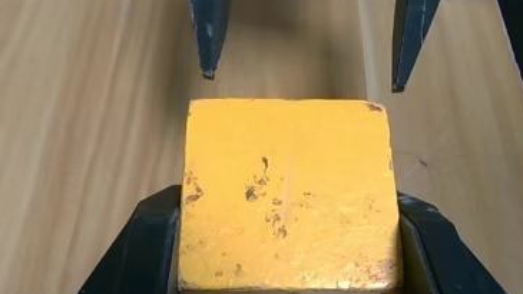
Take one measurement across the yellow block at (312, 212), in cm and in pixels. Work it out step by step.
Actual size: about 3.9 cm
Endpoints: (182, 212), (396, 212)
Size in the image = 396 - 182 = 214 px
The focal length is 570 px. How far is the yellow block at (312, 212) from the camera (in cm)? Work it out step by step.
Depth = focal length * actual size / size in the image = 570 * 3.9 / 214 = 10.4 cm
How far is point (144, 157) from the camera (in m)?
0.280
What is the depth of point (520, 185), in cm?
28.0
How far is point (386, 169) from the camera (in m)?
0.106
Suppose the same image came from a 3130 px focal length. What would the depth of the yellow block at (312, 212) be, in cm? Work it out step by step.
Depth = focal length * actual size / size in the image = 3130 * 3.9 / 214 = 57.0 cm
